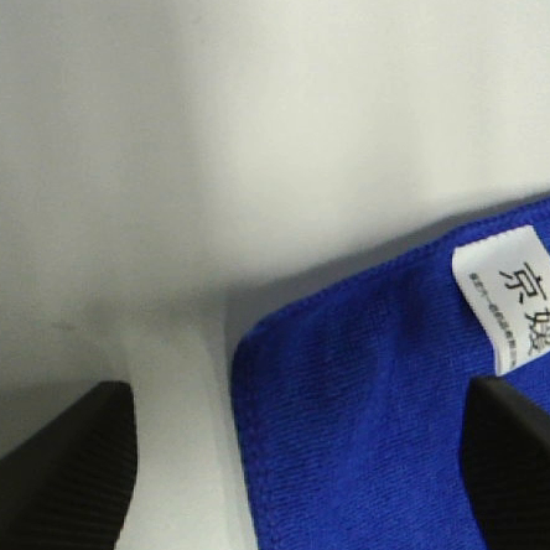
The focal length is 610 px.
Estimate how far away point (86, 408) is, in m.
0.103
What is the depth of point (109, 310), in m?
0.121
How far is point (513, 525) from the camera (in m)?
0.098
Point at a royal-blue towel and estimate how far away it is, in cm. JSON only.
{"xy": [352, 377], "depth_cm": 14.3}
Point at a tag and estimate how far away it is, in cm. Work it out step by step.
Location: (506, 273)
Endpoints: (491, 237), (541, 354)
Apparent span = √((541 − 491)² + (354 − 237)²) = 127 px
Real span ≈ 3.1 cm
Distance = focal length × real span / apparent span = 610 × 3.1 / 127 = 14.9 cm
